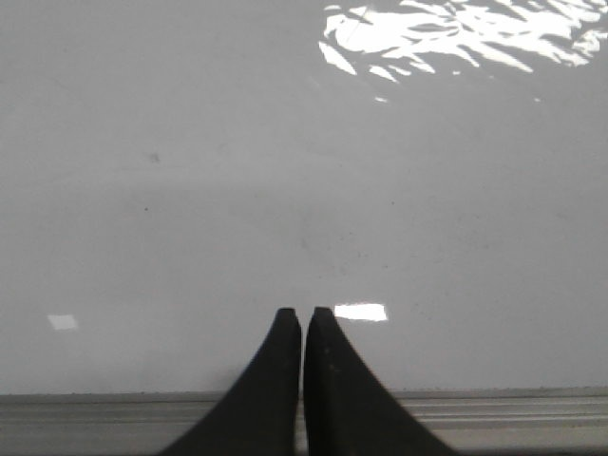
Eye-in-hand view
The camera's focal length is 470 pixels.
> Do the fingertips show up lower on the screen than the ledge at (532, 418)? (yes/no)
No
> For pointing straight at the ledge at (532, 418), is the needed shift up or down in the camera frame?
Down
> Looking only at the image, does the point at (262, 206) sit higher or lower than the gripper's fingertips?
Higher
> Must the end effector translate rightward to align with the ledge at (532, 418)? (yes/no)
Yes
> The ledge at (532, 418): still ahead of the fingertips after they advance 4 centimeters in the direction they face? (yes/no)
No
